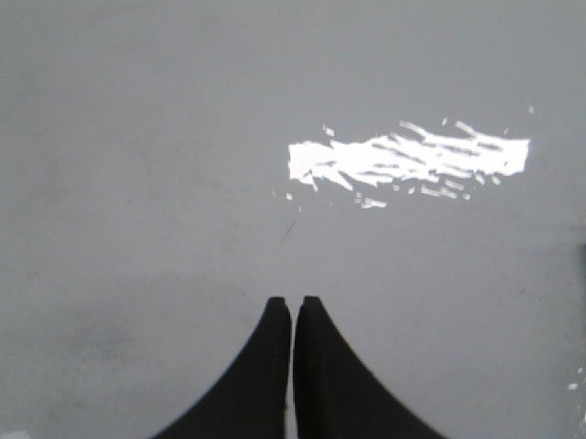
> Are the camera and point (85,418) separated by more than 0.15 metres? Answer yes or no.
Yes
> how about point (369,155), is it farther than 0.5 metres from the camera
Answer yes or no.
No
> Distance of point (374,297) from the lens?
~0.231 metres
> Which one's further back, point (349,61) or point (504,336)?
Point (349,61)
